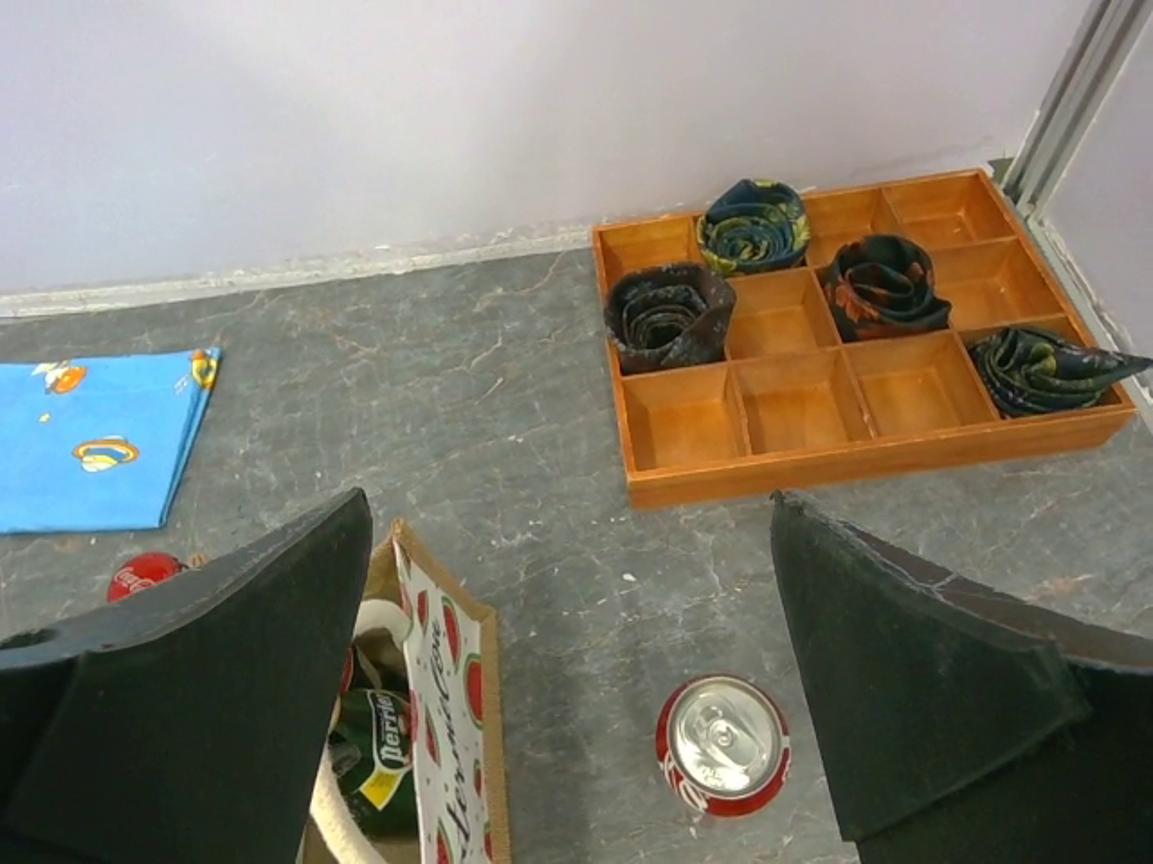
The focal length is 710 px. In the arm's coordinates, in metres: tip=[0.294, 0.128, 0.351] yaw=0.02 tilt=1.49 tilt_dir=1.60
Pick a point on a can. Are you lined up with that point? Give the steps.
Can: at (723, 733)
Spot straight below the gripper: (651, 773)
Gap right in the picture ≈ 0.040 m
Gap up in the picture ≈ -0.001 m
Picture right, in the arm's axes = (cos(yaw), sin(yaw)) = (cos(0.02), sin(0.02)) = (1.000, 0.020)
Picture up, in the arm's axes = (-sin(yaw), cos(yaw)) = (-0.020, 1.000)
Move = gap right × picture right + gap up × picture up = 0.040 × (1.000, 0.020) + (-0.001) × (-0.020, 1.000) = (0.040, 0.000) m
Goal = tip + move = (0.294, 0.128) + (0.040, 0.000) = (0.334, 0.128) m
Length of the move = √(0.040² + 0.000²) = 0.040 m
Lined up (within 0.02 m)? 0.040 ≥ 0.02, so no
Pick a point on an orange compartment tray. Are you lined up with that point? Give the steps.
Orange compartment tray: at (802, 409)
Spot straight below the gripper: (651, 773)
Gap right in the picture ≈ 0.136 m
Gap up in the picture ≈ 0.254 m
Picture right, in the arm's axes = (cos(yaw), sin(yaw)) = (cos(0.02), sin(0.02)) = (1.000, 0.020)
Picture up, in the arm's axes = (-sin(yaw), cos(yaw)) = (-0.020, 1.000)
Move = gap right × picture right + gap up × picture up = 0.136 × (1.000, 0.020) + 0.254 × (-0.020, 1.000) = (0.131, 0.257) m
Goal = tip + move = (0.294, 0.128) + (0.131, 0.257) = (0.425, 0.385) m
Length of the move = √(0.131² + 0.257²) = 0.288 m
Lined up (within 0.02 m)? 0.288 ≥ 0.02, so no
